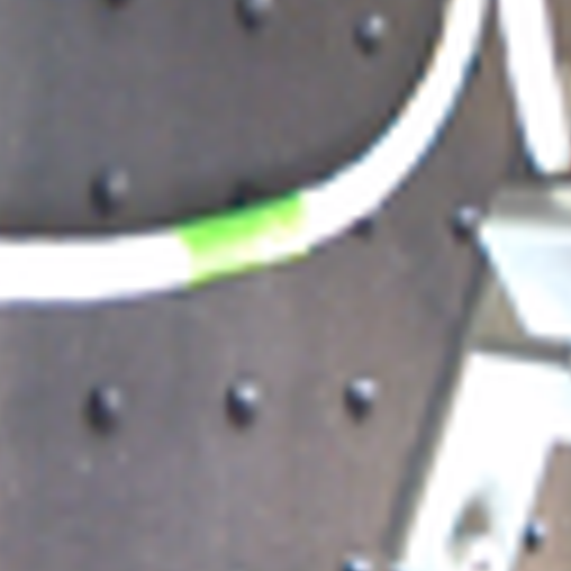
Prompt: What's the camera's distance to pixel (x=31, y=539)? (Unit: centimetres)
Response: Roughly 13.2 centimetres.

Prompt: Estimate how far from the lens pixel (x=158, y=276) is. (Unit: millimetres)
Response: About 135 millimetres from the camera.

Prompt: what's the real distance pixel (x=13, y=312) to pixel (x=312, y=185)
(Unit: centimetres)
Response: The distance is about 5.3 centimetres.

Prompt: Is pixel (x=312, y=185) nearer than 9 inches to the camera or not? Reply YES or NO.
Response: YES

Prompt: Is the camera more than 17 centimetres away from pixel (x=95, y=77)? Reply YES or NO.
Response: NO

